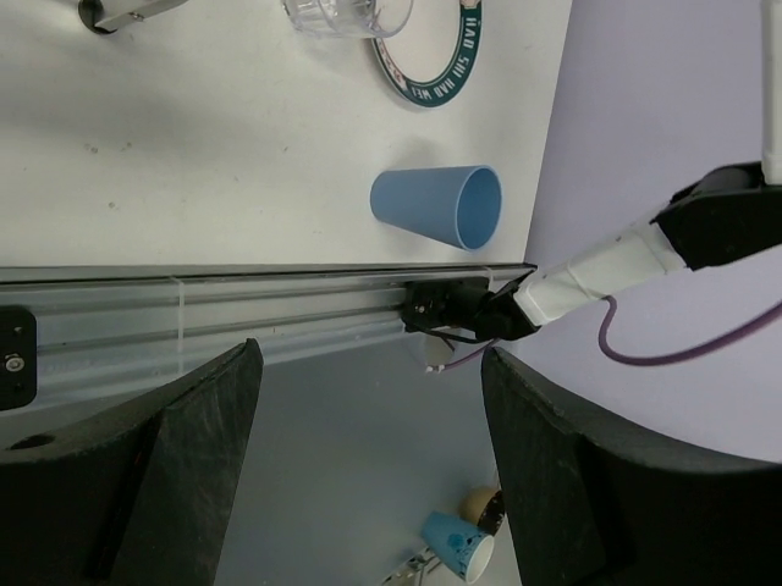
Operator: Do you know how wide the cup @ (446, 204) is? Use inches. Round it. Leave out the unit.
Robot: 3
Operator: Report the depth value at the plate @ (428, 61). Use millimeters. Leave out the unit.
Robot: 554
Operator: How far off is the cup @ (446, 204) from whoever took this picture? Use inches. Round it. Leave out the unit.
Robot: 18
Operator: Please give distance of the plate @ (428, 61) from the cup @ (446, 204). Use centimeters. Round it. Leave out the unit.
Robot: 21
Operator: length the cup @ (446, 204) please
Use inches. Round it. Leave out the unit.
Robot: 6
